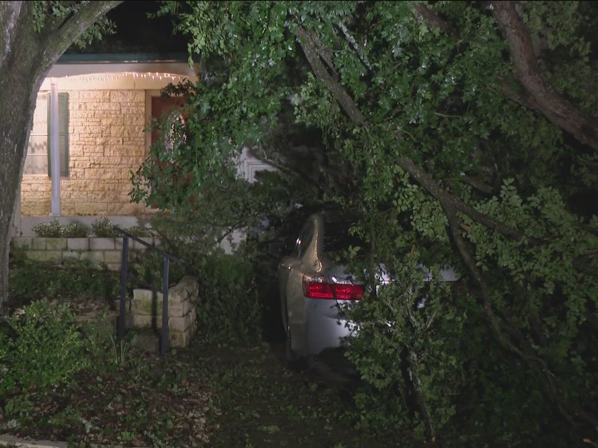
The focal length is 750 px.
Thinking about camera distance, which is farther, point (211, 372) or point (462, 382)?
point (211, 372)

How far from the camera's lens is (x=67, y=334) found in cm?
598

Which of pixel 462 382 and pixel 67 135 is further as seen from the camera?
pixel 67 135

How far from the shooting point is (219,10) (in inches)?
218

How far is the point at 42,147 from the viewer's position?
1248 cm

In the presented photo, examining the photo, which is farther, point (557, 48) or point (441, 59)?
point (557, 48)

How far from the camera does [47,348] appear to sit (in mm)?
5824

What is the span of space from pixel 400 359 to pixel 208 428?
166 centimetres

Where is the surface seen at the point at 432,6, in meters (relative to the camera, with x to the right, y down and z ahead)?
(1.08, -1.76, 6.13)

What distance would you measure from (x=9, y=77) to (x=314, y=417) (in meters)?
3.81

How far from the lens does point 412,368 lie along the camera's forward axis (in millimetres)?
5942

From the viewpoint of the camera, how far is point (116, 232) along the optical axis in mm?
10316

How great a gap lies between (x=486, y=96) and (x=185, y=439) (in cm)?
354

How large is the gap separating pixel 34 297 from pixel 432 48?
5092 millimetres

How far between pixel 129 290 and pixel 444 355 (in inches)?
165

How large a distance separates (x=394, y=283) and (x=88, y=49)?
6.73 m

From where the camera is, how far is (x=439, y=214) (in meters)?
6.05

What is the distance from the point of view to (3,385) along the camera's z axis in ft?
18.5

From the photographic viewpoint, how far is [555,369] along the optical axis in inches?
228

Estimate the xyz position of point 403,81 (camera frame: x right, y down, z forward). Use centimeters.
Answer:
(78, -107, 566)

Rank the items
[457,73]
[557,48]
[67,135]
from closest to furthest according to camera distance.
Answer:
[457,73] → [557,48] → [67,135]

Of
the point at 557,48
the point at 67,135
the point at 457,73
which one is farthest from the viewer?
the point at 67,135

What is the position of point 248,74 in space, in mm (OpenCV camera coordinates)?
(-375, -1106, 5536)
